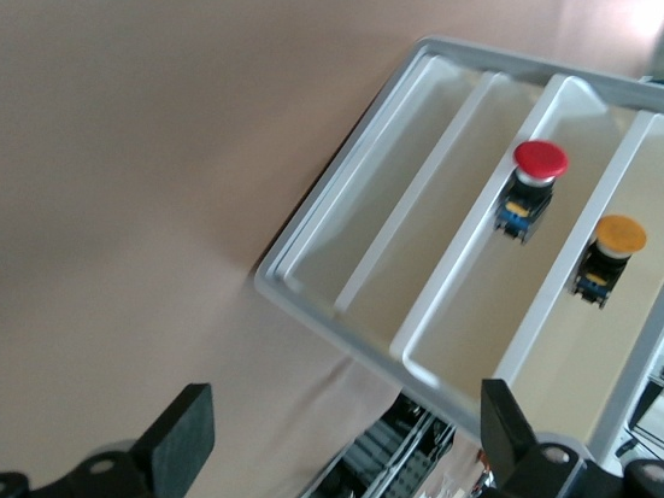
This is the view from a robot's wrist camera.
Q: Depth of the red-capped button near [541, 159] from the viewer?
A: Around 33.0 centimetres.
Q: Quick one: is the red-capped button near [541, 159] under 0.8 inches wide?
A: No.
